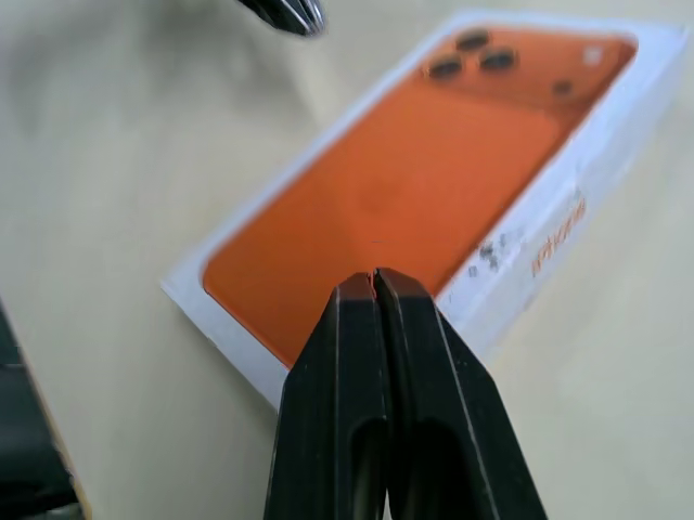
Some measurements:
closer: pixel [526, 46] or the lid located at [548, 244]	lid located at [548, 244]
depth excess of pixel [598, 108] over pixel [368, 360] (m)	0.067
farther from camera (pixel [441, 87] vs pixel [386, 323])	pixel [441, 87]
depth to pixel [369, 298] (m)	0.075
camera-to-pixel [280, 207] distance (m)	0.141
